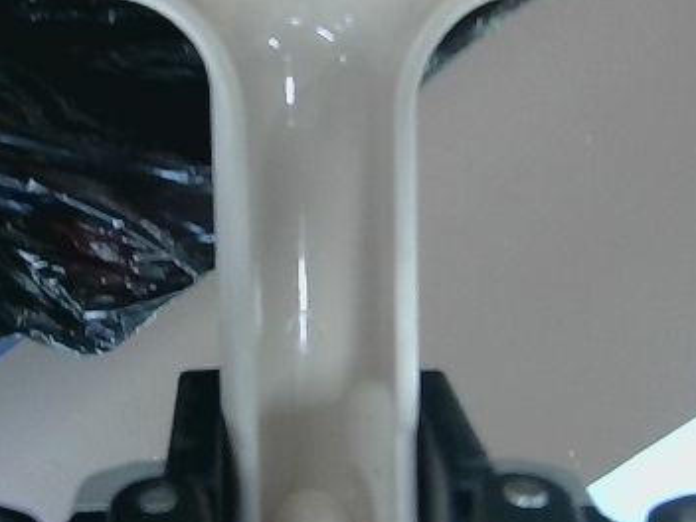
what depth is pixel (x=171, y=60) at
It's roughly 10.5 inches from the lens.
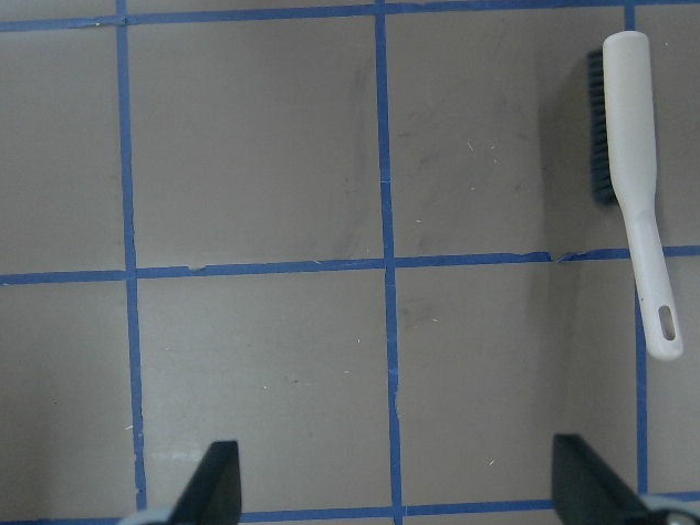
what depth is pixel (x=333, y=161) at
It's roughly 19.0 inches from the lens.
